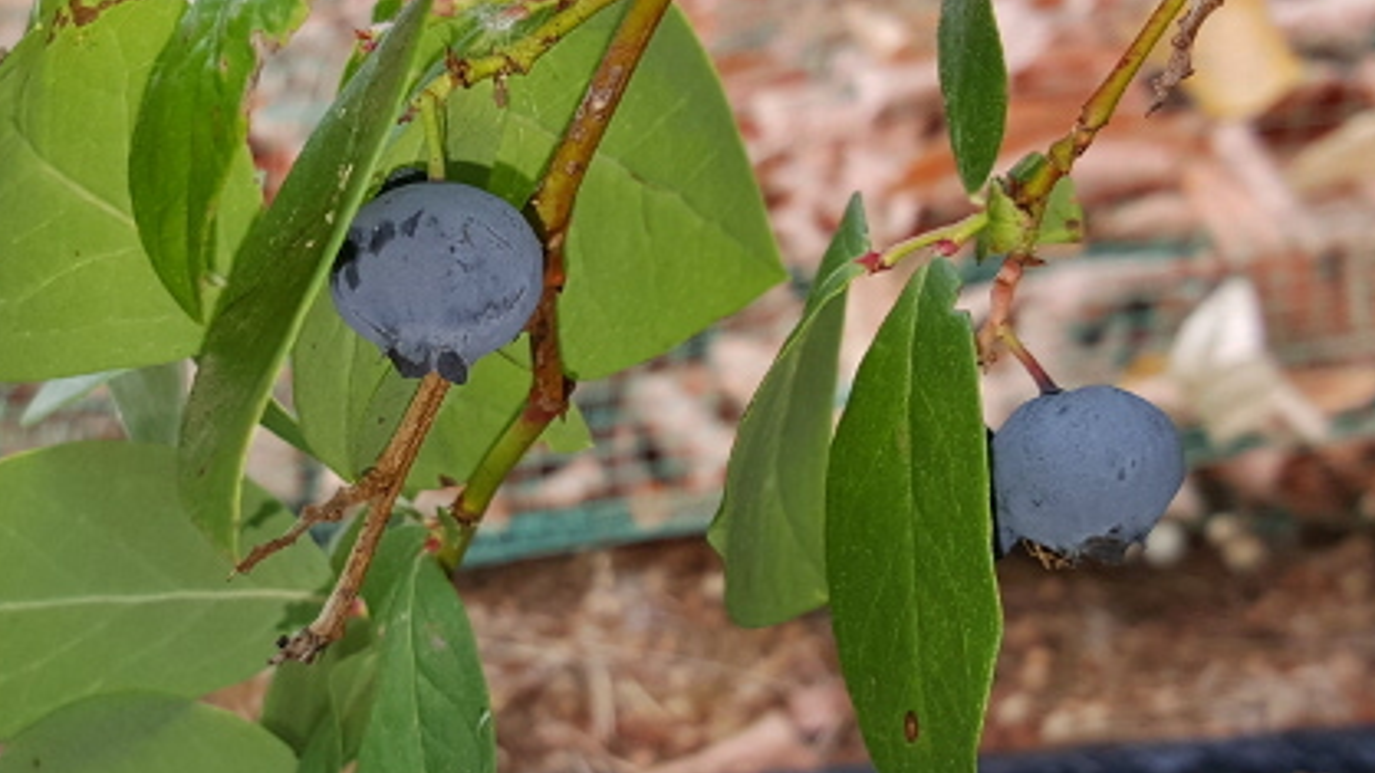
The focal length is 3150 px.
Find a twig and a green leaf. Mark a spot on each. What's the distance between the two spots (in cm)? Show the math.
Twig: at (373, 527), depth ≈ 20.9 cm
Green leaf: at (916, 573), depth ≈ 21.6 cm
Offset across the image ≈ 3.7 cm
Depth offset = 21.6 − 20.9 = 0.7 cm
Straight-line distance = √(offset across the image² + depth offset²) = √(3.7² + 0.7²) = 3.8 cm
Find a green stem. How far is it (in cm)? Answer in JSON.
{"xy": [925, 241], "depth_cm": 23.3}
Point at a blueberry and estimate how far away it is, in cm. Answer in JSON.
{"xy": [439, 274], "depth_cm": 20.4}
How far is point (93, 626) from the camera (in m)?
0.268
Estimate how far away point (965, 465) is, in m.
0.212
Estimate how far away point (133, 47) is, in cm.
22.8
